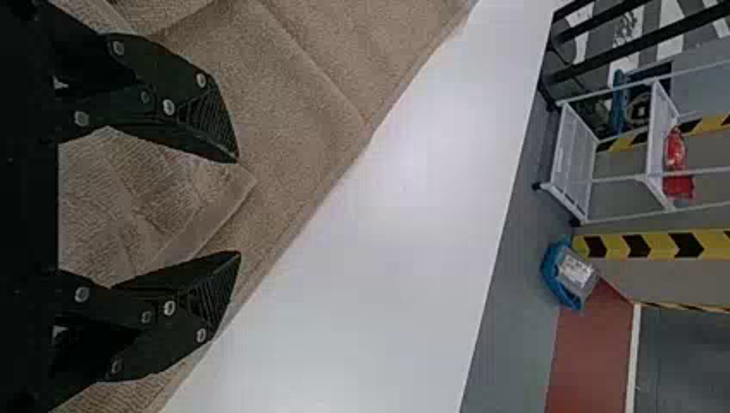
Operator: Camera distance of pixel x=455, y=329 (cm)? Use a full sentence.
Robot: Pixel x=455, y=329 sits 33.3 cm from the camera.
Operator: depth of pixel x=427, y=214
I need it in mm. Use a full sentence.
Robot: From the viewpoint of this photo, pixel x=427, y=214 is 333 mm away.
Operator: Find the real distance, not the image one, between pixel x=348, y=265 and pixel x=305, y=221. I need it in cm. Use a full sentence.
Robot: The real-world distance between pixel x=348, y=265 and pixel x=305, y=221 is approximately 5.1 cm.
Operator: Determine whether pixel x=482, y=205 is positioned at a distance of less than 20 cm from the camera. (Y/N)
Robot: N
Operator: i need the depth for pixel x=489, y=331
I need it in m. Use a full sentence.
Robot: The estimated depth of pixel x=489, y=331 from the camera is 1.558 m.
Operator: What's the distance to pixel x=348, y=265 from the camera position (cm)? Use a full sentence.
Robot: Measured from the camera, pixel x=348, y=265 is 28.0 cm away.
